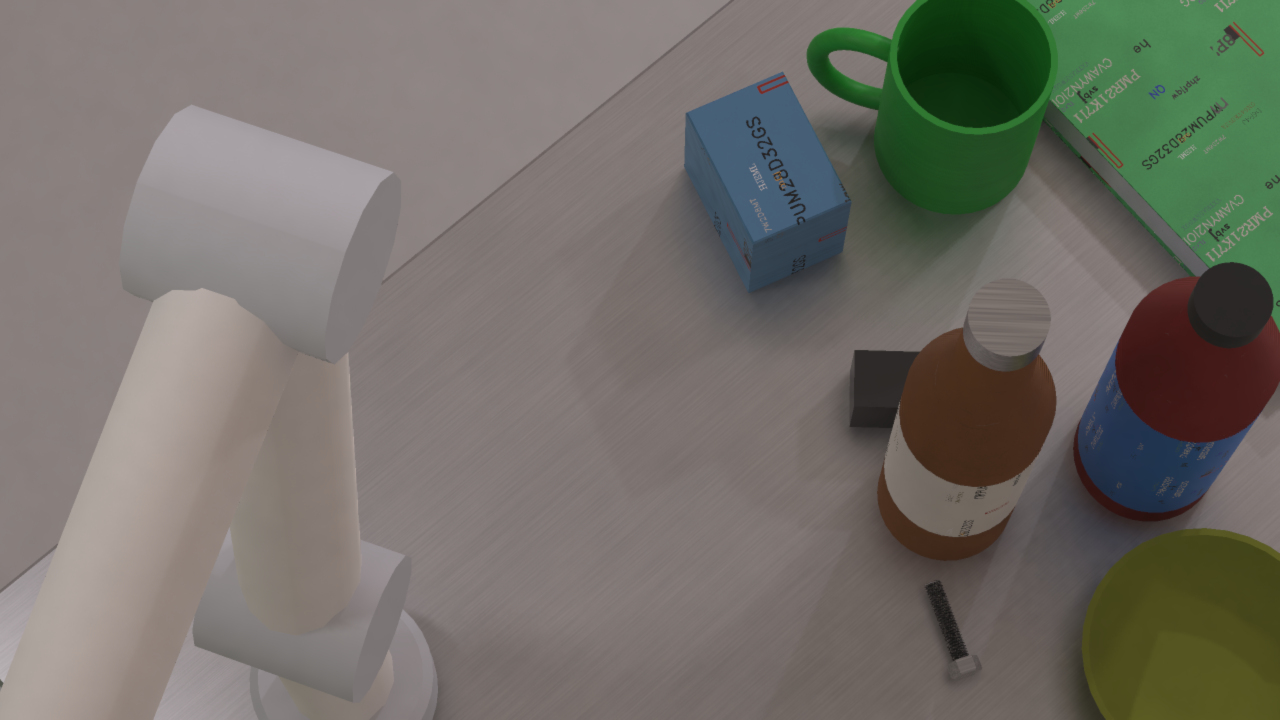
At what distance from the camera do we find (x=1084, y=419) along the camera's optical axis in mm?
1186

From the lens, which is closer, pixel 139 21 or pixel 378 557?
pixel 378 557

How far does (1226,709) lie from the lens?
1.174 metres

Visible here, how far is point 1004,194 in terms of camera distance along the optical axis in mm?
1251

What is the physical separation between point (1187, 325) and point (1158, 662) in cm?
19.5

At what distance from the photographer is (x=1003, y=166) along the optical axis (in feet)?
3.972

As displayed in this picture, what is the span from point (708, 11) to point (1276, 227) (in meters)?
1.079

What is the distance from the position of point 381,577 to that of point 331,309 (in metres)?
0.247

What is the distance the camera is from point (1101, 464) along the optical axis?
46.14 inches

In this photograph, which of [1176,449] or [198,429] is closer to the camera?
[198,429]

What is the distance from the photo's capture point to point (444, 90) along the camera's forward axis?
2232 millimetres

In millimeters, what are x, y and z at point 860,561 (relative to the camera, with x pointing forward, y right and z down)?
(1200, 97, 88)

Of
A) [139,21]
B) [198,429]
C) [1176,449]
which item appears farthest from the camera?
[139,21]

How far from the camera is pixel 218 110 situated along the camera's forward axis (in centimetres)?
222.8

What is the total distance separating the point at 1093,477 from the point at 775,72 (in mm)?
244

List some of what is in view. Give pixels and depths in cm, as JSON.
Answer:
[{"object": "bolt", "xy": [951, 634], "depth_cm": 117.9}, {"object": "box", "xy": [766, 182], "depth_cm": 119.2}]

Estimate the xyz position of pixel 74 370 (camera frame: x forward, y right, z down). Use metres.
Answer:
(2.155, -0.445, 0.008)

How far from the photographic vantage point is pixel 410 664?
1150 millimetres
